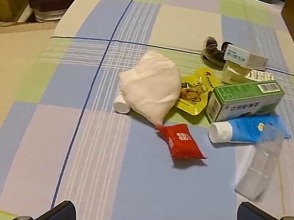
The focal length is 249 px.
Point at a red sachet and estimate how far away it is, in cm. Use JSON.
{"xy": [181, 141], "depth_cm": 29.8}
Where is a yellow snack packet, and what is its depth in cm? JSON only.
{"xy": [194, 89], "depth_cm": 35.6}
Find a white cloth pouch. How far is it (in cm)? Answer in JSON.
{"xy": [150, 89], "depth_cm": 31.8}
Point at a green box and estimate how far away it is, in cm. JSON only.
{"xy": [245, 99], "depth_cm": 31.2}
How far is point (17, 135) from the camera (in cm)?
31.0
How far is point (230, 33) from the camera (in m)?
0.486
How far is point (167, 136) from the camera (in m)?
0.312
